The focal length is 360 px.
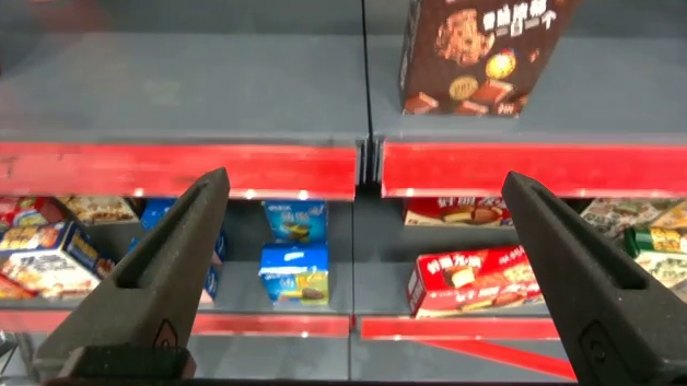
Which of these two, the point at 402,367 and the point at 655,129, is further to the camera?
the point at 402,367

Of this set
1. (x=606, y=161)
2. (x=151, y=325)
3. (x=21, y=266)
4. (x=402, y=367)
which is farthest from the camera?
(x=402, y=367)

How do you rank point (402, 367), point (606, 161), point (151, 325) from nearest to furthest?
point (151, 325) < point (606, 161) < point (402, 367)

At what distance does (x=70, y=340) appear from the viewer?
0.206ft

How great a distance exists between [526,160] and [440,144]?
67 millimetres

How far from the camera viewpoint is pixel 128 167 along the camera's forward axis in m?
0.275

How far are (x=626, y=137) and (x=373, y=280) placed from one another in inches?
17.80

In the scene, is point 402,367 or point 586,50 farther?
point 402,367

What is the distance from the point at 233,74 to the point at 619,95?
328 mm

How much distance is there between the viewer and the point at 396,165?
10.62 inches

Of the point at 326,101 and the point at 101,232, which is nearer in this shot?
the point at 326,101

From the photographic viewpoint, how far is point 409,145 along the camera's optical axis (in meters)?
0.265

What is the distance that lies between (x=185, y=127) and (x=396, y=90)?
173mm

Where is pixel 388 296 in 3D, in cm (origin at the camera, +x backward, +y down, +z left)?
(-62.3, 18.1, -7.9)

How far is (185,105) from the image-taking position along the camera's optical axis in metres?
0.294

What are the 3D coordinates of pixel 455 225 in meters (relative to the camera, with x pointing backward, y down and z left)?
(-0.708, 0.065, -0.222)

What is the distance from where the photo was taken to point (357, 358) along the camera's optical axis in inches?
32.19

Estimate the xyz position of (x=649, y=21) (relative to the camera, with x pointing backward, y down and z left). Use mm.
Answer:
(-363, -176, -313)

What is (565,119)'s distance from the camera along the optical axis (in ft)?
0.905

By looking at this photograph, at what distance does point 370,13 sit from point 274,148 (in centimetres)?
20.4

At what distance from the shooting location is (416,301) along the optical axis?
1.885ft

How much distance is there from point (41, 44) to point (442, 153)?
40.1 cm

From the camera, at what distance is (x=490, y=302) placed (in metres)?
0.573
